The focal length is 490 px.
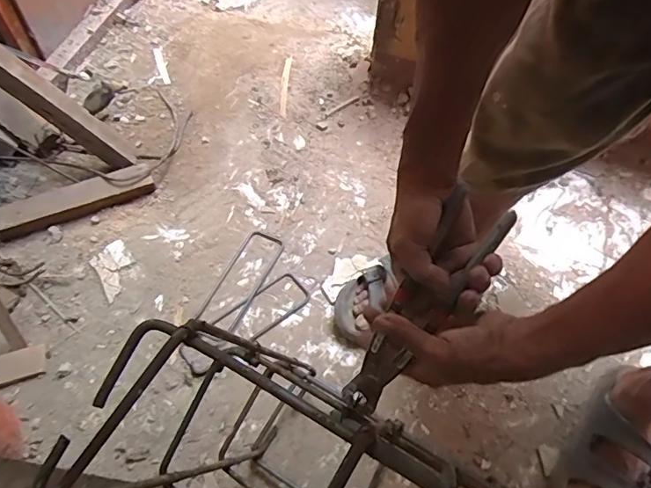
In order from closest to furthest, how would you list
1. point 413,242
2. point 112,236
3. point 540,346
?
point 540,346 < point 413,242 < point 112,236

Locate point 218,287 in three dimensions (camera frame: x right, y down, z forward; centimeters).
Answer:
(-20.0, 8.2, 91.2)

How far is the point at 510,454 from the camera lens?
77.1 centimetres

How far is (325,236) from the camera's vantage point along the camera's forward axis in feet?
3.246

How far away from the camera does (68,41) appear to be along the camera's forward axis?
124.6cm

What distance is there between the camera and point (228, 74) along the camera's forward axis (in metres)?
1.266

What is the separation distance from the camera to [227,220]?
100.3cm

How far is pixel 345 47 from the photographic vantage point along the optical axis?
1337mm

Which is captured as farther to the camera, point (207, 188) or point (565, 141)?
point (207, 188)

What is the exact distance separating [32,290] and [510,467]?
0.871 metres

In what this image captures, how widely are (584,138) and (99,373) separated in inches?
30.92

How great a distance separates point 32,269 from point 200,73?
640mm

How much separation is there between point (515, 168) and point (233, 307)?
0.534 meters

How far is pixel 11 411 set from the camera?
30.31 inches

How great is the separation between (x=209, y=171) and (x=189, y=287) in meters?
0.289

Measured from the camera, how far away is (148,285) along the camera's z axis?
2.989ft

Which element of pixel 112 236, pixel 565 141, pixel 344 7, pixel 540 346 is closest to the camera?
pixel 540 346

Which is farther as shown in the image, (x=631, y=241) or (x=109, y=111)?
(x=109, y=111)

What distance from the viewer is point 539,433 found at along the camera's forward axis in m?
0.791

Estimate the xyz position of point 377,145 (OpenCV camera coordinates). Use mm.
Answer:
(119, -225, 1123)

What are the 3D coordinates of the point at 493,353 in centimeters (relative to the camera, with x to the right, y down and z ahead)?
(13.1, 8.6, 38.6)

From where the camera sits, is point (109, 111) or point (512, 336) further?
point (109, 111)

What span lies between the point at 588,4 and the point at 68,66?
3.842ft
